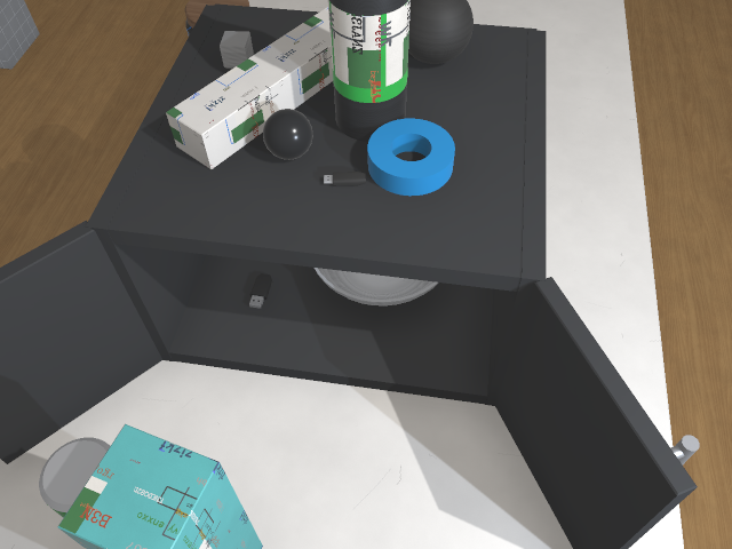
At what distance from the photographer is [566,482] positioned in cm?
51.7

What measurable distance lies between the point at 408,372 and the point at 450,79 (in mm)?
273

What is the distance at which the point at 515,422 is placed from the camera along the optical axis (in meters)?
0.585

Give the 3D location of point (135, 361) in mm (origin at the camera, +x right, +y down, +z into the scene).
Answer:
(-219, 83, 631)

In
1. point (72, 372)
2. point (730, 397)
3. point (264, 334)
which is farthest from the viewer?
point (730, 397)

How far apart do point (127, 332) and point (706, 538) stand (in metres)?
1.114

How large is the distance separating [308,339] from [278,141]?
0.218 m

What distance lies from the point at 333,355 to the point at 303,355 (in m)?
0.029

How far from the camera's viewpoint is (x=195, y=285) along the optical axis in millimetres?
695

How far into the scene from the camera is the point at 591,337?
0.437 m

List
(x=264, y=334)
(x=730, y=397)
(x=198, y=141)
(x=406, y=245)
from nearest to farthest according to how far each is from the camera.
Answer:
(x=406, y=245), (x=198, y=141), (x=264, y=334), (x=730, y=397)

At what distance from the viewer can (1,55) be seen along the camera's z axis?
2032 millimetres

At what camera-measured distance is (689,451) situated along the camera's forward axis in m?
0.421

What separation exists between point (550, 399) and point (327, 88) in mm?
328

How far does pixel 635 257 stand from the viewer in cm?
72.9

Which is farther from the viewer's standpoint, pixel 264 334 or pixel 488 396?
pixel 264 334

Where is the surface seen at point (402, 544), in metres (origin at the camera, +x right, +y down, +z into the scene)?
(0.030, 0.225, 0.553)

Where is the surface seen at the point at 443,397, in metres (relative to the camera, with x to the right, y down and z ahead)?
(0.073, 0.117, 0.630)

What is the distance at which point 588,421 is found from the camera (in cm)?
45.1

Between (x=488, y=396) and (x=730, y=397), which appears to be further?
(x=730, y=397)

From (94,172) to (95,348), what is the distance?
4.449 ft

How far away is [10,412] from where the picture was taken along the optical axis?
559 mm
